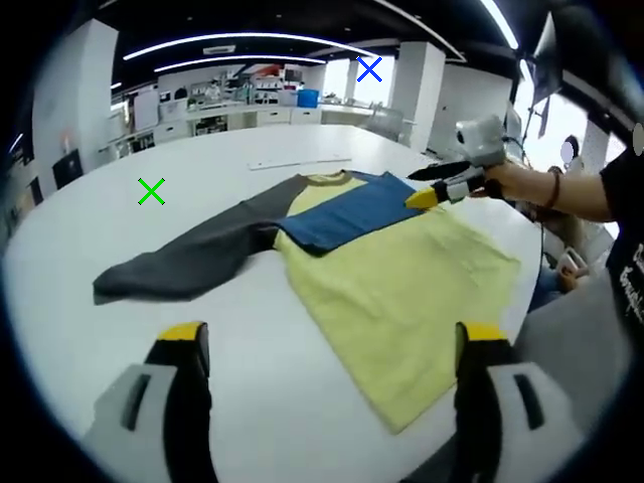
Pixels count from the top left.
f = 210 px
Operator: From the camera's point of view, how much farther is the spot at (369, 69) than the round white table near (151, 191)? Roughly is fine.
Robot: Compared with the round white table near (151, 191), the spot at (369, 69) is farther from the lens by 448 centimeters.
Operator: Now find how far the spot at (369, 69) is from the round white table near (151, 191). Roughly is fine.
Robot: The direct distance between the round white table near (151, 191) and the spot at (369, 69) works out to 680 centimeters.
